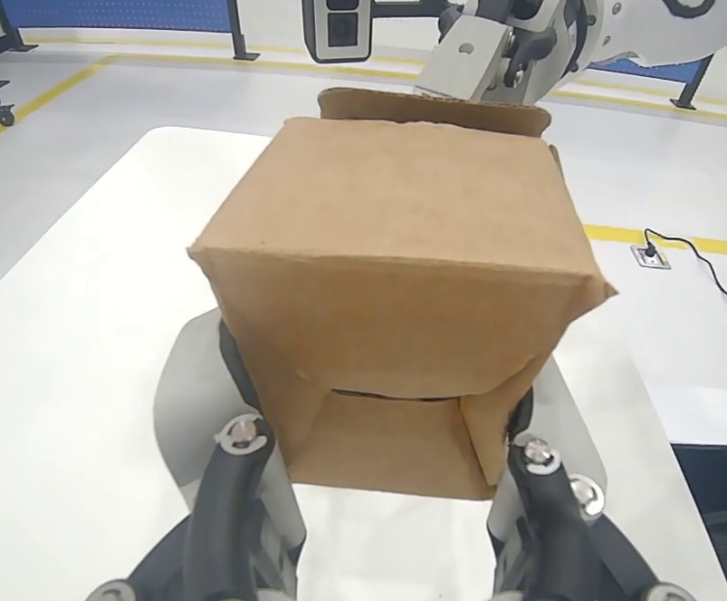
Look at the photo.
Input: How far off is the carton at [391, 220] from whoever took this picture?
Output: 8.7 centimetres.
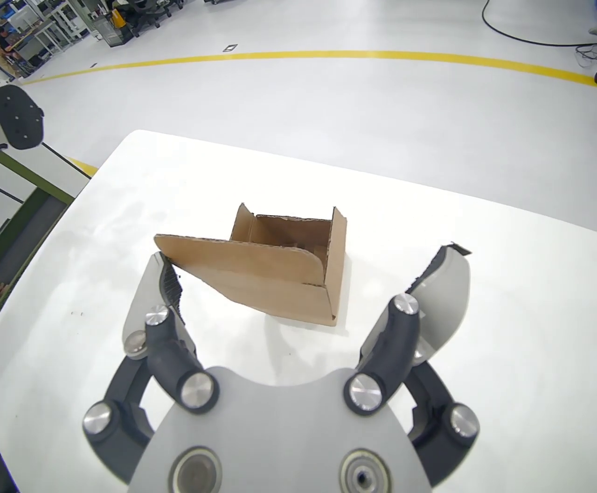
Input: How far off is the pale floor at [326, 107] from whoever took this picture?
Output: 125.2 centimetres.
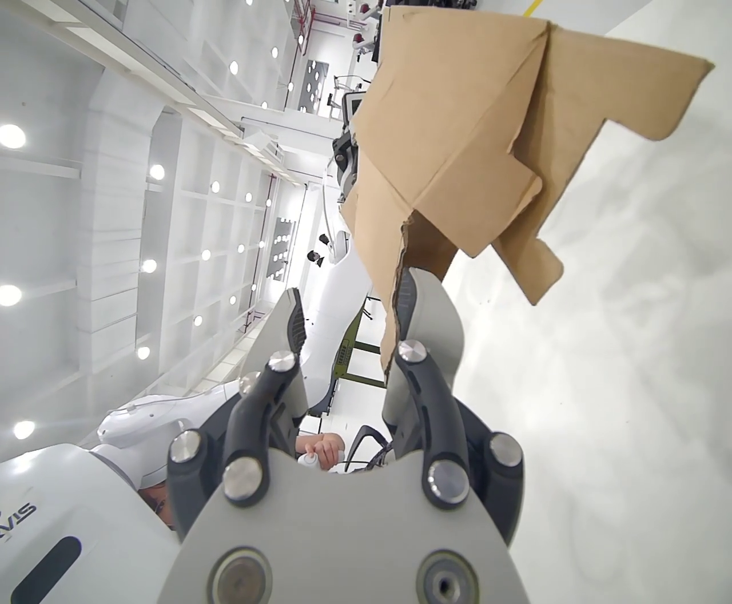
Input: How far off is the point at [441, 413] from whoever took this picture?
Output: 6.8 centimetres.
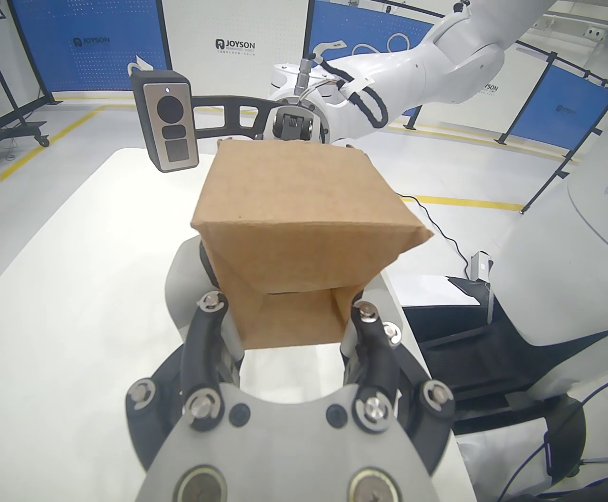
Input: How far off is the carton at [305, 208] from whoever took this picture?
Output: 7.7 centimetres.
